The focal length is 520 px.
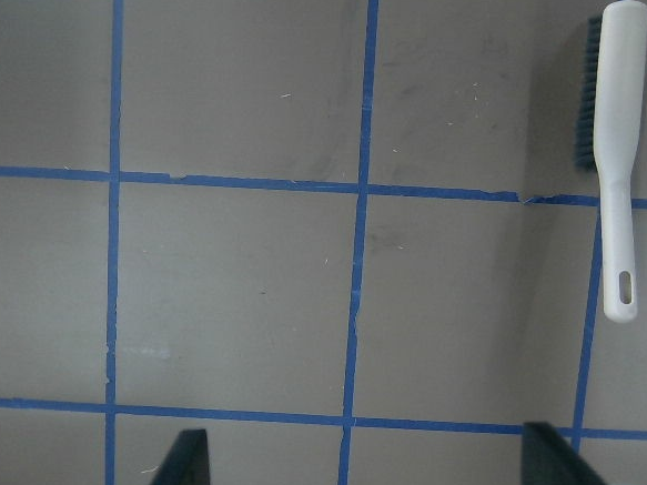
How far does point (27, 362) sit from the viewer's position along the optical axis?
52.5 cm

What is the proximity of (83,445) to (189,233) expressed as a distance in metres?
0.25

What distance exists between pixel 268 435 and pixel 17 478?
10.69 inches

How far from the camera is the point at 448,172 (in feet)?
1.66

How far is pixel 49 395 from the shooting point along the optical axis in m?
0.53

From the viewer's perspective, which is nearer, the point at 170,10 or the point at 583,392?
the point at 170,10

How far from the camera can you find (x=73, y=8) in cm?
49.1

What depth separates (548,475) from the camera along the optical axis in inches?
4.99

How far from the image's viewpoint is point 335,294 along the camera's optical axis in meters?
0.52

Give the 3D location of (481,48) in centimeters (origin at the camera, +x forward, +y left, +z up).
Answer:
(49.4, -15.0, 18.5)

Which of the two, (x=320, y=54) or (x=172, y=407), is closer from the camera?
(x=320, y=54)

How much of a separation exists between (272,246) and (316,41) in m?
0.20

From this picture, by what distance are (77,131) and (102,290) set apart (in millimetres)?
158

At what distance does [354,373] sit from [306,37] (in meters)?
0.33

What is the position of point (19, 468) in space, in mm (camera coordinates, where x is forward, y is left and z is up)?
(536, 321, -239)

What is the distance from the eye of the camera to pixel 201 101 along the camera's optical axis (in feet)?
1.64

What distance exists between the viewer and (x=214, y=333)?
1.711 ft

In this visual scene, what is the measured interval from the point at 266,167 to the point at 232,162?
34 millimetres

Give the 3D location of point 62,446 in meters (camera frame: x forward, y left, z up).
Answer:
(0.534, 0.273, -0.214)

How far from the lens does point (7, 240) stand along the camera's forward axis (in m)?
0.51
